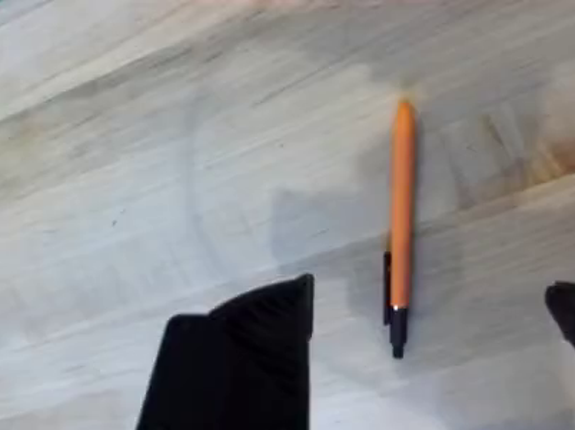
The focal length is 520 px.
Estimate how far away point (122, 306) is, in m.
0.34
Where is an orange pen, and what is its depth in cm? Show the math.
Location: (398, 256)
Edge pixels: (394, 356), (405, 100)
Apparent size = √((405 − 394)² + (356 − 100)²) = 256 px
True size ≈ 14.6 cm
Depth = focal length × true size ÷ apparent size = 520 × 14.6 ÷ 256 = 29.7 cm
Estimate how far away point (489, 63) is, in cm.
27.1
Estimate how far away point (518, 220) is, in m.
0.29
